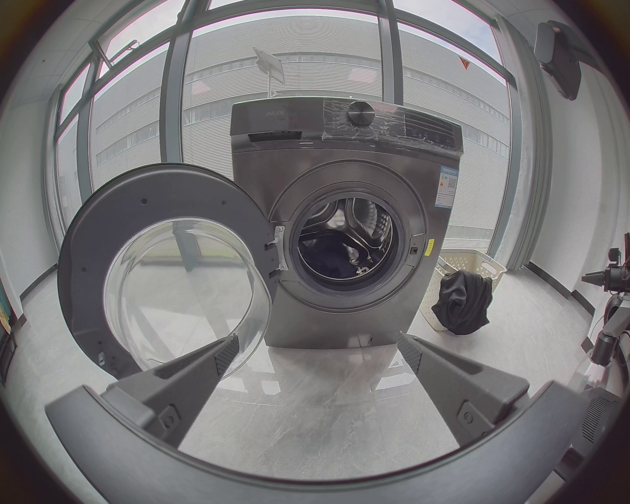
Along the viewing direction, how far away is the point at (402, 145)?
The point at (402, 145) sits about 333mm away.
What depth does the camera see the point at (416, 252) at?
Maybe 466mm.
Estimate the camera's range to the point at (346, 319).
Roughly 573mm from the viewpoint.
